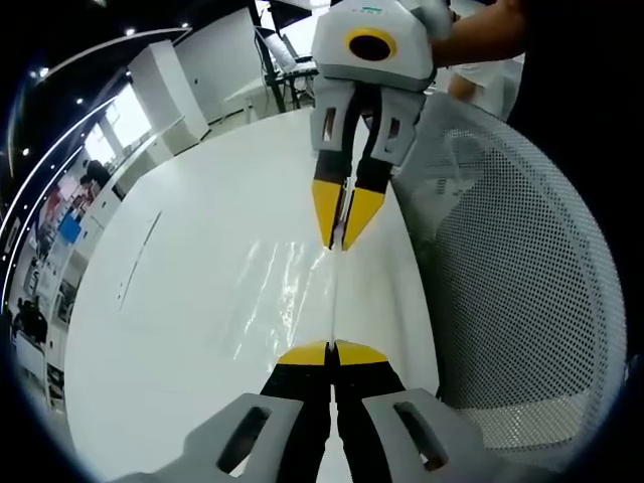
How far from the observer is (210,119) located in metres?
3.648

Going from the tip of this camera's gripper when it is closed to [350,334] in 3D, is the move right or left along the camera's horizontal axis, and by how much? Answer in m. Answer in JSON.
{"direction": "right", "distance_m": 0.026}

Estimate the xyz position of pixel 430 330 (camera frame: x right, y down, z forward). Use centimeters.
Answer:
(10.6, 9.2, 18.9)

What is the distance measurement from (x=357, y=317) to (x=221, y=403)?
0.640 ft

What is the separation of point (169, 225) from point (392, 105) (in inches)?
20.33

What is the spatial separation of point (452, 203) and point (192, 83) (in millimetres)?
5275

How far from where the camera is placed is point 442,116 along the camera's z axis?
216 mm

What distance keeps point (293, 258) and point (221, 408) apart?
0.723ft

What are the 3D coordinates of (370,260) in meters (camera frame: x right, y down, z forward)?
(0.052, 0.022, 0.255)

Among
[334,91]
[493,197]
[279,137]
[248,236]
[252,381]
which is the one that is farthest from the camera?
[279,137]

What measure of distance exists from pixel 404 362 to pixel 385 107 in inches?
8.67

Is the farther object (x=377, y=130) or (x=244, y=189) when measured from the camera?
(x=244, y=189)

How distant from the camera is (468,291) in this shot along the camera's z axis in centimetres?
18.5

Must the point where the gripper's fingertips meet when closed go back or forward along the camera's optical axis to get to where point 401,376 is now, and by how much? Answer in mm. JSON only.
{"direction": "forward", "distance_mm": 44}

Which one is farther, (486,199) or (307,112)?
(307,112)

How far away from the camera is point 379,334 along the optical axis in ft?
0.656

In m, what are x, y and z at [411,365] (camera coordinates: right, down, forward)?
(0.082, 0.122, 0.173)

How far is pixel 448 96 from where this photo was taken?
19.6cm

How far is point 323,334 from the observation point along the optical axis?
0.694 ft

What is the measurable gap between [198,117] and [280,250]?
4.545 m

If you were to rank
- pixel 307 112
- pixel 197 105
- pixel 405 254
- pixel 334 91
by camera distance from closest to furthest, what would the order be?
pixel 334 91 → pixel 405 254 → pixel 307 112 → pixel 197 105

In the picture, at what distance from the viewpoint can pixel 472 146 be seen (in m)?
0.181

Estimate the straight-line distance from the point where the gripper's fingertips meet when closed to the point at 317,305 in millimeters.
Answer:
112

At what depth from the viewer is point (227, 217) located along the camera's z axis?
0.364 m

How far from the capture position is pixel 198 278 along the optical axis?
11.48 inches

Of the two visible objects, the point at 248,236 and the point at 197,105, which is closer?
the point at 248,236

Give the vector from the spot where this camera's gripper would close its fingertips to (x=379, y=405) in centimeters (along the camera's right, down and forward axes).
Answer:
(1.9, 0.2, -7.2)
